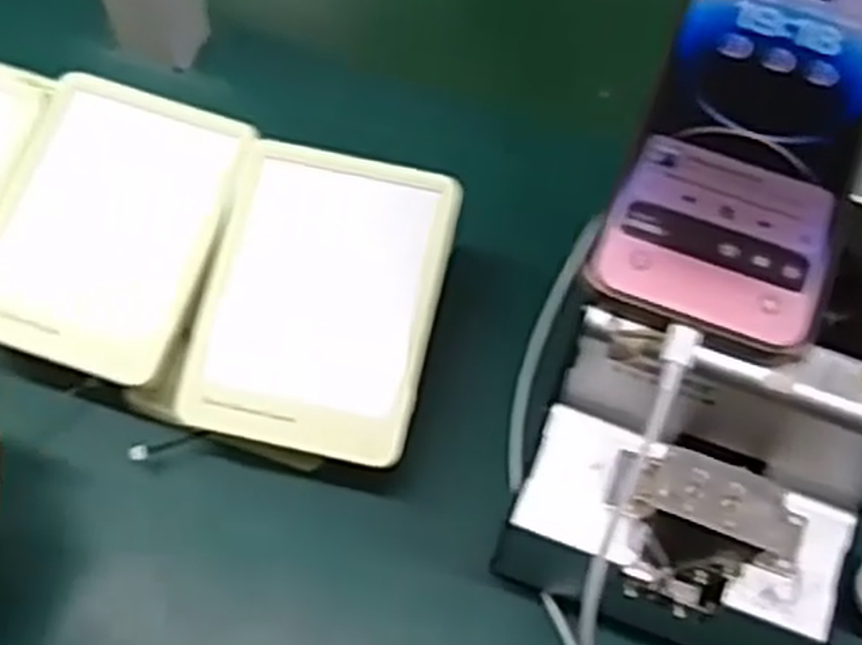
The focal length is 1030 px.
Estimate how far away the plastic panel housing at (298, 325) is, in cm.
46.2
